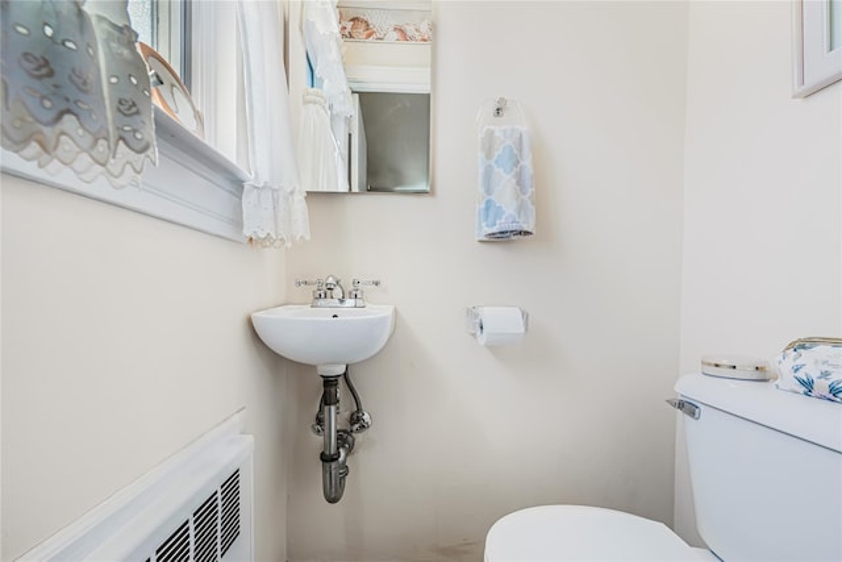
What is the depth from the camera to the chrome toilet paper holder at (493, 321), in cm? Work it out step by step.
Edge pixels: (467, 318), (528, 318)
Physical size across the view ≈ 19.0 cm
Size in pixels = 528 − 467 = 61 px
Focal length ≈ 370 px
Depth = focal length × physical size / size in pixels = 370 × 19.0 / 61 = 115.2 cm
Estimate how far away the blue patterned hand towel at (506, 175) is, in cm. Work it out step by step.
Edge pixels: (506, 125), (506, 239)
Physical size across the view ≈ 34.6 cm
Size in pixels = 239 − 125 = 114 px
Depth = focal length × physical size / size in pixels = 370 × 34.6 / 114 = 112.3 cm
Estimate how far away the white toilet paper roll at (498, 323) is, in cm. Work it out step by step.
Edge pixels: (475, 326), (527, 326)
Physical size across the view ≈ 14.9 cm
Size in pixels = 527 − 475 = 52 px
Depth = focal length × physical size / size in pixels = 370 × 14.9 / 52 = 106.0 cm
